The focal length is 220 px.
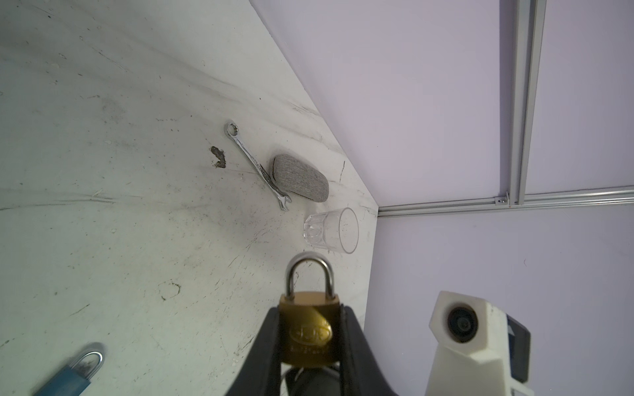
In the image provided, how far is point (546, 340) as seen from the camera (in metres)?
0.49

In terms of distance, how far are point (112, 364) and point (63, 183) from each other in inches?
6.46

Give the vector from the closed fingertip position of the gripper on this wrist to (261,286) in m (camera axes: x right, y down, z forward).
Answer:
(-0.080, 0.087, 0.265)

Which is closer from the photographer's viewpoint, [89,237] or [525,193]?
[89,237]

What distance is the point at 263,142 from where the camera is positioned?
39.6cm

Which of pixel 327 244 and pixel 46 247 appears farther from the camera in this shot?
pixel 327 244

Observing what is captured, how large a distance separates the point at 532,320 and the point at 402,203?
16.60 inches

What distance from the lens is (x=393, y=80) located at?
0.47 m

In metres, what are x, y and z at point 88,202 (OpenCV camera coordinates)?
(-0.210, 0.007, 0.210)

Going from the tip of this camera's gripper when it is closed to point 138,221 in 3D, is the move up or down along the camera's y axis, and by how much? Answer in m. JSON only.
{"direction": "up", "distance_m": 0.024}

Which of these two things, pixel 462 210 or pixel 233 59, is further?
pixel 462 210

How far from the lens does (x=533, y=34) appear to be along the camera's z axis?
33.5 centimetres

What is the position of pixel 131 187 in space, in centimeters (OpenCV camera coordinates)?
(-19.1, -0.7, 23.7)

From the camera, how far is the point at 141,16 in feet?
0.85

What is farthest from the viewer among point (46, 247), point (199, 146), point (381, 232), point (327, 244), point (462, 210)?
point (381, 232)

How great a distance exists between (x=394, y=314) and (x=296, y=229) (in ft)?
1.49

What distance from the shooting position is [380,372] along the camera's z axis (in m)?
0.06

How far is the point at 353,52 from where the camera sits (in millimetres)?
446

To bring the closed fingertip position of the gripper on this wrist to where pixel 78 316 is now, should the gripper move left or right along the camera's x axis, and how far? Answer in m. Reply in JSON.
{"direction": "left", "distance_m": 0.205}

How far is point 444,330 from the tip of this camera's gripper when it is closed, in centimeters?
10.7

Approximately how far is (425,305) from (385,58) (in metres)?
0.61

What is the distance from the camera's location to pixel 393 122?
54.8cm

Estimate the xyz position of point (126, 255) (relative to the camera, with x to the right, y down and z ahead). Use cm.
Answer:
(-18.9, 5.8, 22.8)

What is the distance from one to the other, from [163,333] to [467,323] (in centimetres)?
29.1

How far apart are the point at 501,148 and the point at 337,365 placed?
65.6cm

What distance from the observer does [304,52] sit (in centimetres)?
47.2

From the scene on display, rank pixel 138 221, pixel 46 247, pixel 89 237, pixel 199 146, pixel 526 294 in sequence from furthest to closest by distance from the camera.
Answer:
pixel 526 294 → pixel 199 146 → pixel 138 221 → pixel 89 237 → pixel 46 247
